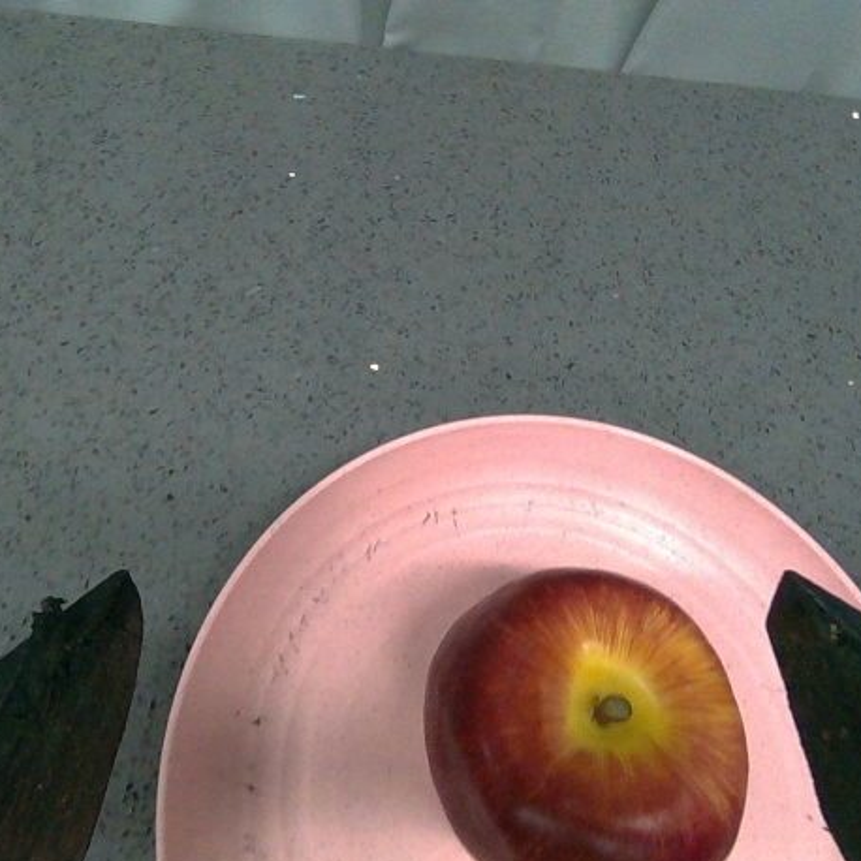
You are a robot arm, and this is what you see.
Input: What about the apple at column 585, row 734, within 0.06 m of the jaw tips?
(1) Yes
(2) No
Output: 2
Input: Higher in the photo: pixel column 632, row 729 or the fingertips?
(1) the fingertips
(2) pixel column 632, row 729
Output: 1
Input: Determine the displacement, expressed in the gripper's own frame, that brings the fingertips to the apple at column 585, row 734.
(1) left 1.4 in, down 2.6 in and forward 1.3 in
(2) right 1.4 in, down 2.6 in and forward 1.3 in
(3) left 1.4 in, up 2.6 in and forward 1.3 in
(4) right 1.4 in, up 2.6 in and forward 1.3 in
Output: 2
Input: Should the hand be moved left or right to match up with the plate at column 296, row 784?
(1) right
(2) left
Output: 2
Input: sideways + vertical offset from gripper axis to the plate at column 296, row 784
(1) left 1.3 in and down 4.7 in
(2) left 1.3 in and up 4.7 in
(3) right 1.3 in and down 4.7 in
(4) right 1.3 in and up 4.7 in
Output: 1
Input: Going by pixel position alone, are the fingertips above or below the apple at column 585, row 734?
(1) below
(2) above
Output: 2
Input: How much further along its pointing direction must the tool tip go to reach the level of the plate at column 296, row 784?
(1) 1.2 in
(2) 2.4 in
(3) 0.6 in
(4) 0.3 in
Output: 2
